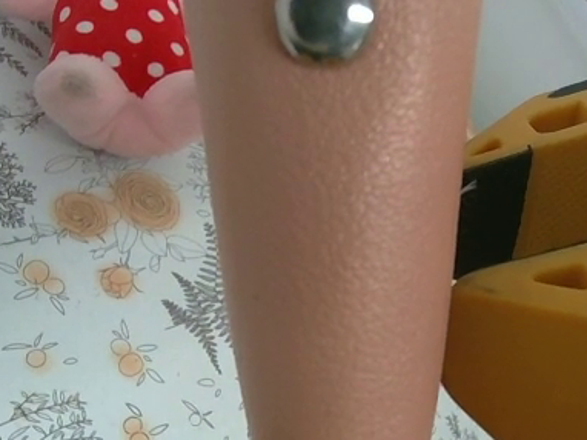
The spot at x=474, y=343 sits 0.07 m from the camera.
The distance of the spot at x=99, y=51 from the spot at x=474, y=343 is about 0.28 m.
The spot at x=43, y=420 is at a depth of 0.25 m.
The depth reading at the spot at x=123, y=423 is 0.27 m.
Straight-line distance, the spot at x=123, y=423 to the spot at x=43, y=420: 0.03 m.
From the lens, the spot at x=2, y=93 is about 0.33 m away.
